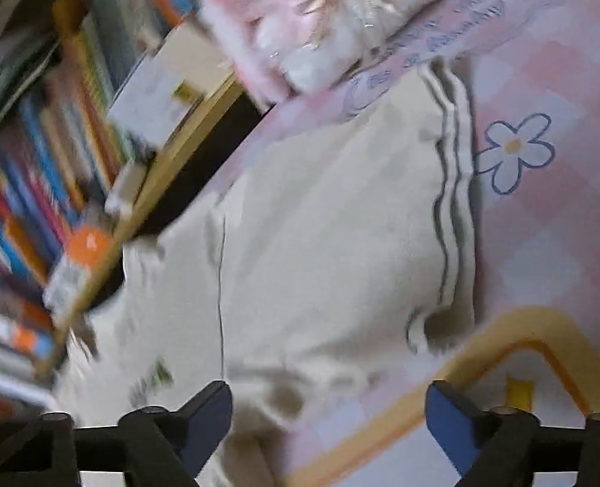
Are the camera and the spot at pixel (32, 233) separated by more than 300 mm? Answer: yes
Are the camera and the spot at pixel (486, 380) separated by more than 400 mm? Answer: no
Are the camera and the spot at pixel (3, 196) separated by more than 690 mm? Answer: no
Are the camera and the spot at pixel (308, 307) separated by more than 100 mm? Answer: yes
